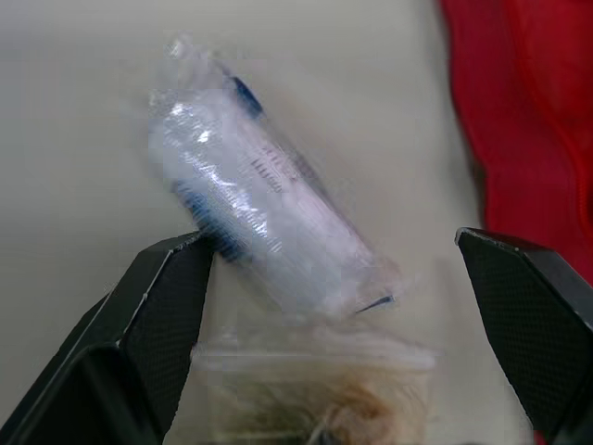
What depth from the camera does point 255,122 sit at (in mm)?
96

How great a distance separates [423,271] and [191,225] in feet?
0.23

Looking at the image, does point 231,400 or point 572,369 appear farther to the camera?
point 231,400

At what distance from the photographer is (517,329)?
0.07m

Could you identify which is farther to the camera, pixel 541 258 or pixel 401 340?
pixel 401 340

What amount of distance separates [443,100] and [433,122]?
10 mm

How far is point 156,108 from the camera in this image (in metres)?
0.10

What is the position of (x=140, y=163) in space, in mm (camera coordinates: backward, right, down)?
(-94, -42, -16)

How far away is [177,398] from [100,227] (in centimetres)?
4.5

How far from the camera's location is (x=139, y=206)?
0.302ft

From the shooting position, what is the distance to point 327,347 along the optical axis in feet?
0.29

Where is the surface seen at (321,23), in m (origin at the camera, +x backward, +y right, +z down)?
(-0.118, 0.007, -0.066)

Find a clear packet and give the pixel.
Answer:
(315, 400)

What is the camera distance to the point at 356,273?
91 millimetres

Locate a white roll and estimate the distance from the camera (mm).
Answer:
(270,227), 89 mm

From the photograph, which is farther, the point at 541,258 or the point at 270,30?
the point at 270,30

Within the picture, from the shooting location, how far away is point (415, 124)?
4.85 inches

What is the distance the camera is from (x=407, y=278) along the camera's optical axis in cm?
10.5

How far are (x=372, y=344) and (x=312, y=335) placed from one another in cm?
1.5
